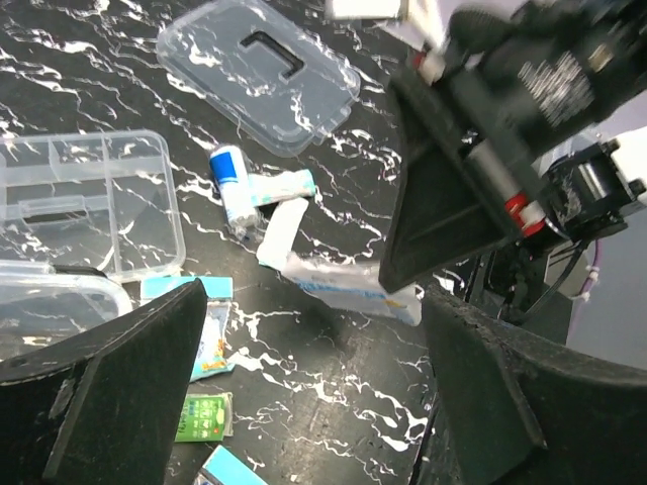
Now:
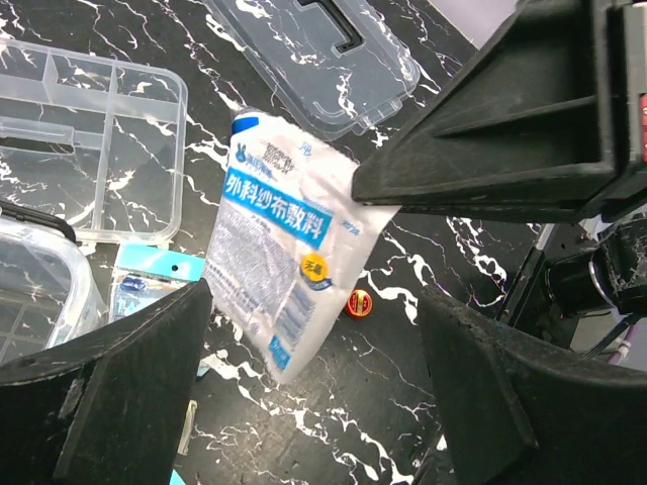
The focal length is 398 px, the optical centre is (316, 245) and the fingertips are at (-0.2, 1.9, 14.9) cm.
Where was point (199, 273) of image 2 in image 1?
[210, 289]
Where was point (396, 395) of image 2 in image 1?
[398, 355]
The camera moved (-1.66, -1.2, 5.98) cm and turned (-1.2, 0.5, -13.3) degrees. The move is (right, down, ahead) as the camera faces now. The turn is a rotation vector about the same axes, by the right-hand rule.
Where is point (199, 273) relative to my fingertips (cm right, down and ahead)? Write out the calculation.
Match in image 1: (210, 289)
Lens distortion: small
Without the rotation = (210, 289) rotated by (1.2, -0.5, 13.3) degrees = (200, 255)
Disparity in y = 255 − 273 = -18 px
Pixels from centre = 255 − 245 = 10 px
Depth = (focal length × move down − pixels from centre × move ahead) ÷ disparity = (398 × (-1.2) − 10 × 5.98) ÷ (-18) = (-477.6 − 59.8) ÷ (-18) = -537.4 ÷ (-18) = 29.9 cm
Right of the camera = (x − centre x) × depth ÷ focal length = (199 − 316) × 29.9 ÷ 398 = -8.8 cm
Down from the camera = (y − centre y) × depth ÷ focal length = (273 − 245) × 29.9 ÷ 398 = 2.1 cm
From the fingertips = (right, down, depth) − fingertips = (-8.8, 2.1, 29.9) − (-0.2, 1.9, 14.9) = (-8.6, 0.2, 15.0) cm
If I closed now, would that point be between the fingertips? no
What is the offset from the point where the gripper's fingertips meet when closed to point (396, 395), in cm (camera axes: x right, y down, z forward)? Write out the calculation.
Match in image 1: (398, 355)
Lens distortion: small
Without the rotation = (398, 355) rotated by (1.2, -0.5, 13.3) degrees = (368, 361)
Disparity in y = 361 − 395 = -34 px
Pixels from centre = 361 − 245 = 116 px
Depth = (focal length × move down − pixels from centre × move ahead) ÷ disparity = (398 × (-1.2) − 116 × 5.98) ÷ (-34) = (-477.6 − 693.68) ÷ (-34) = -1171.28 ÷ (-34) = 34.4 cm
Right of the camera ≈ 7.0 cm
Down from the camera ≈ 13.1 cm
From the fingertips = (right, down, depth) − fingertips = (7.0, 13.1, 34.4) − (-0.2, 1.9, 14.9) = (7.2, 11.2, 19.5) cm
If I closed now, would that point be between the fingertips? no
